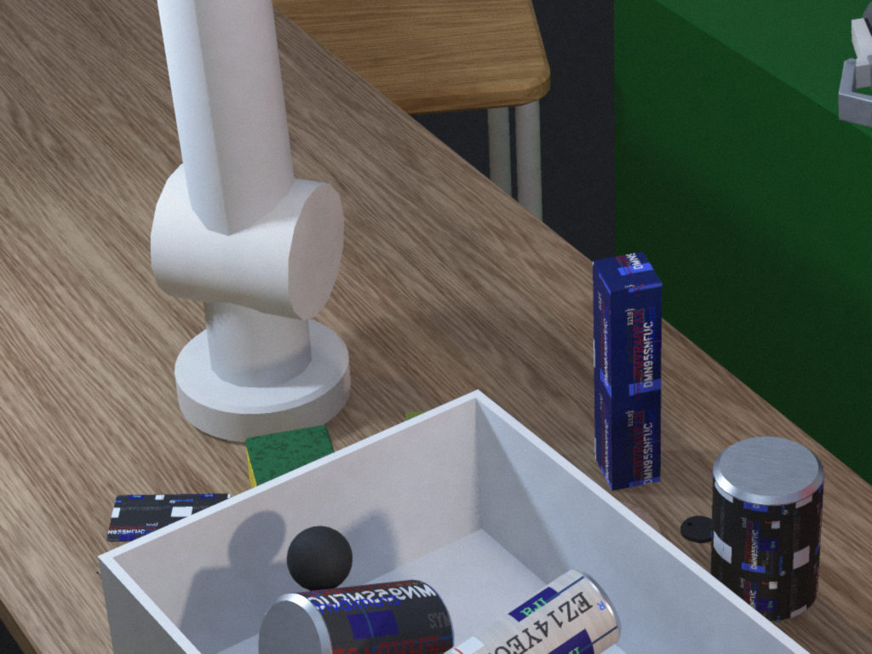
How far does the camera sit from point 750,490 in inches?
62.25

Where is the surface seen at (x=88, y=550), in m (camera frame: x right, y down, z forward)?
(-0.253, 0.162, 1.737)

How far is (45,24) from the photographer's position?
2.453m

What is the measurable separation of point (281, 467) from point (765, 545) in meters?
0.368

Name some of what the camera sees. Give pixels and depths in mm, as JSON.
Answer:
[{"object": "box", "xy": [628, 370], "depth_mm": 1708}, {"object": "ball", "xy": [319, 559], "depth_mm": 1531}]

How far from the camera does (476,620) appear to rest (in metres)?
1.649

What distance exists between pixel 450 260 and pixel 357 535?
43.6 centimetres

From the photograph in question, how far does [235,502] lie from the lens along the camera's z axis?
158.0 centimetres

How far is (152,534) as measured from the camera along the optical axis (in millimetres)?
1557

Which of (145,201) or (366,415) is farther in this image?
(145,201)

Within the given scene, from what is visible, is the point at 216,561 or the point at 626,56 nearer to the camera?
the point at 216,561

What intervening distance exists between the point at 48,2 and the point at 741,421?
3.313 ft

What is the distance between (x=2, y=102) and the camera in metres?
2.316

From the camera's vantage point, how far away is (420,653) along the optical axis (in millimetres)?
1532

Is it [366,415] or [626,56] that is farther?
[626,56]

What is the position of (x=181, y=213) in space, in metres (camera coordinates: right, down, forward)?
(-0.189, -0.084, 1.772)

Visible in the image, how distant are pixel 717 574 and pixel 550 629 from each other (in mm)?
226

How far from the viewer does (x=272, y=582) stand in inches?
64.30
